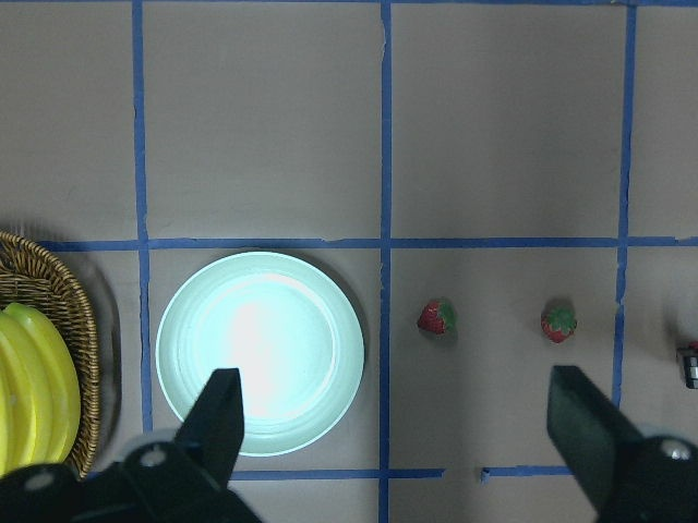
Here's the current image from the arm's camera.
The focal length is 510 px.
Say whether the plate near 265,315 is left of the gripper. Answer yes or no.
yes
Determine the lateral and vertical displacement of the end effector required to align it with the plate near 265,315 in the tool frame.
The gripper should go 110 mm left and 86 mm down.
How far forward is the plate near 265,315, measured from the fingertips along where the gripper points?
Close to 329 mm.
